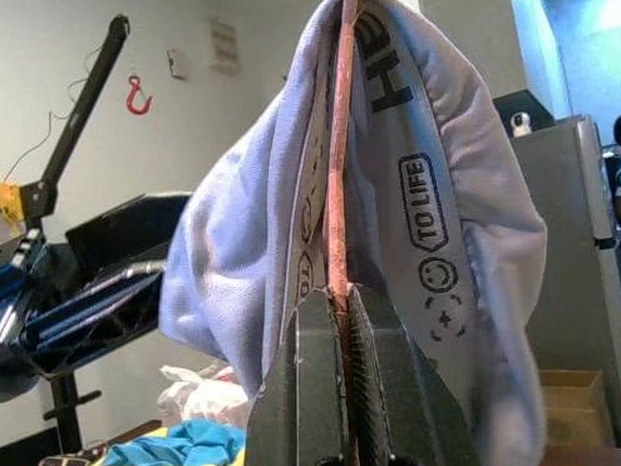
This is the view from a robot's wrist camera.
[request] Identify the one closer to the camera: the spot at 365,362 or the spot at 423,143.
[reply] The spot at 365,362
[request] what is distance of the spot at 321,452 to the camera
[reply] 2.5 in
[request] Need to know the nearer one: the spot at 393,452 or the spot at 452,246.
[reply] The spot at 393,452
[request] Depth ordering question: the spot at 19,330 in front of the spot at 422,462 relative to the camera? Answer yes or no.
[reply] No
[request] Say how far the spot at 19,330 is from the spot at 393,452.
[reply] 6.6 in
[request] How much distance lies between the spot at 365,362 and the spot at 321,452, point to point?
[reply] 0.8 in
